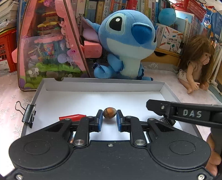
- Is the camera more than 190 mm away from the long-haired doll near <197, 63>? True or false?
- true
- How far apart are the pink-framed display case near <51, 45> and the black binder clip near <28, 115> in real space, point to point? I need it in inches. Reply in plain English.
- From the pink-framed display case near <51, 45> to the black binder clip near <28, 115> it is 5.3 in.
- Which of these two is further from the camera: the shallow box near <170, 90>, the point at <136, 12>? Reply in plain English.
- Looking at the shallow box near <170, 90> and the point at <136, 12>, the one further back is the shallow box near <170, 90>.
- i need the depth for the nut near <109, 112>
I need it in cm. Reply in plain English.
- Measured from the camera, the nut near <109, 112> is 15.8 cm away.
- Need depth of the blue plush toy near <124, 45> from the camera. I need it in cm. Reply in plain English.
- Seen from the camera, the blue plush toy near <124, 45> lies at a depth of 19.3 cm.
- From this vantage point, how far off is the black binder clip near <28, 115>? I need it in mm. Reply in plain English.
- The camera is separated from the black binder clip near <28, 115> by 112 mm.
